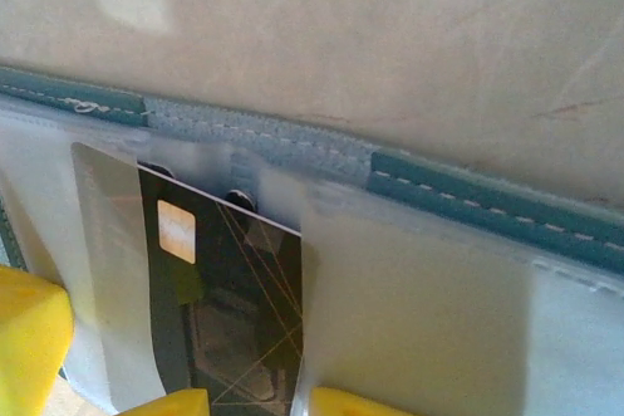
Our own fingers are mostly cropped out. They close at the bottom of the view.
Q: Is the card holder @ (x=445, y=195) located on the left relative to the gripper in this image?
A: No.
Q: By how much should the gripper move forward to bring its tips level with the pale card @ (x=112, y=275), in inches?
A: 1.0 inches.
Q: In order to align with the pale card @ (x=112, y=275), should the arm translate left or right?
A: Left.
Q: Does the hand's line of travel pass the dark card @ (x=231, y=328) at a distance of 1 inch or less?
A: Yes.
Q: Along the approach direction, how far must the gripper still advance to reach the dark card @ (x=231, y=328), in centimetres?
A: 0.8 centimetres.
